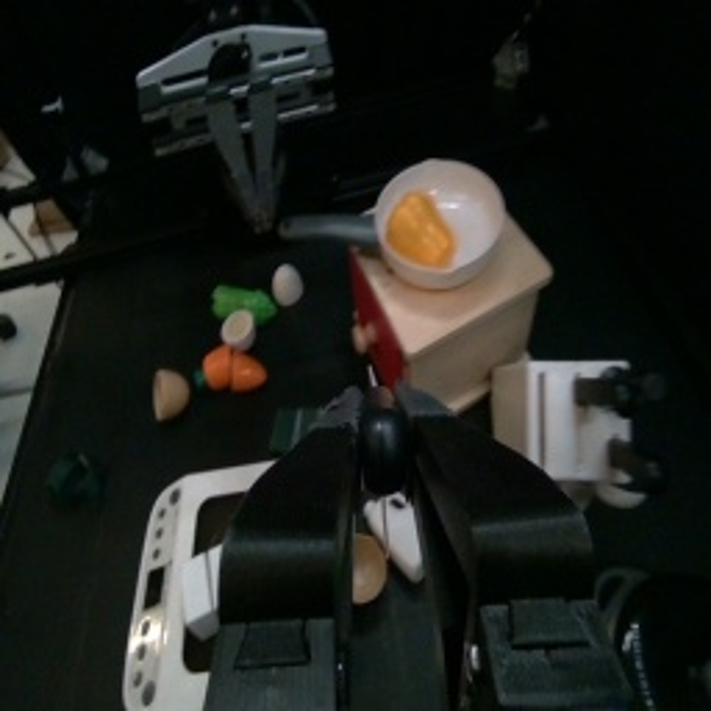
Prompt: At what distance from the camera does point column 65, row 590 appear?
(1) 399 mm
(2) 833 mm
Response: 1

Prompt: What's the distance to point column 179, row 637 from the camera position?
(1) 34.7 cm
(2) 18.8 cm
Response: 1

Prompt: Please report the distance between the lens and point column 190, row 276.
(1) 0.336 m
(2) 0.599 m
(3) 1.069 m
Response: 2

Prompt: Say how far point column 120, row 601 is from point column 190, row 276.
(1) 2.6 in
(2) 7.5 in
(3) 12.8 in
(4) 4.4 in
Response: 3

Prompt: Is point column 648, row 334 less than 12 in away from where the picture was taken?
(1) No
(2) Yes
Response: 1

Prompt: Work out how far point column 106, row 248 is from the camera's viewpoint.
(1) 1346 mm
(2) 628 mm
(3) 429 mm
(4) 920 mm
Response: 2

